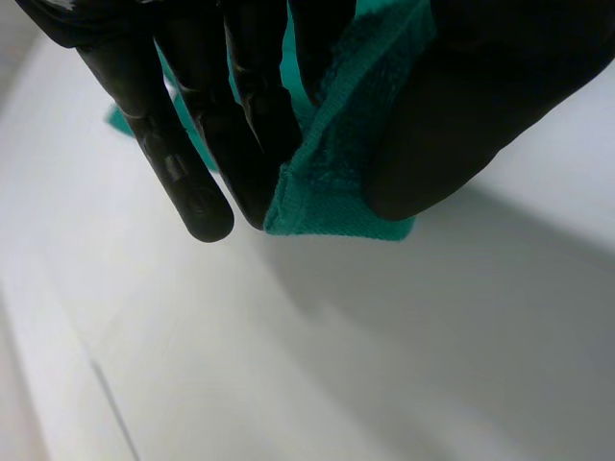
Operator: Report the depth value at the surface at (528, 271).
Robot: 0.149 m
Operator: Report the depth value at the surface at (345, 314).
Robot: 0.188 m
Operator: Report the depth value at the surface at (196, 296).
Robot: 0.243 m
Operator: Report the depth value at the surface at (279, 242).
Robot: 0.219 m
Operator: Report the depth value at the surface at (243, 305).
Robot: 0.221 m
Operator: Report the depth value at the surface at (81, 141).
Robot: 0.391 m
